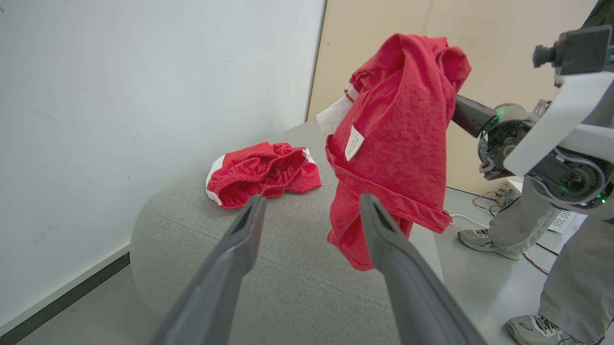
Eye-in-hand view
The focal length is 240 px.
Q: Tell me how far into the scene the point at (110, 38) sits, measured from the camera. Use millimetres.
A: 454 millimetres
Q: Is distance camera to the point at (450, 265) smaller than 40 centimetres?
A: No
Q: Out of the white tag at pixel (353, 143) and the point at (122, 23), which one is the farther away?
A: The point at (122, 23)
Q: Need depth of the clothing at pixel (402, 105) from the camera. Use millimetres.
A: 185 millimetres
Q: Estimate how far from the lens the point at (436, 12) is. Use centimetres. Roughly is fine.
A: 117 centimetres
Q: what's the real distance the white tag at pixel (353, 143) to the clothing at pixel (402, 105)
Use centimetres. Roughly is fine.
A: 5 centimetres
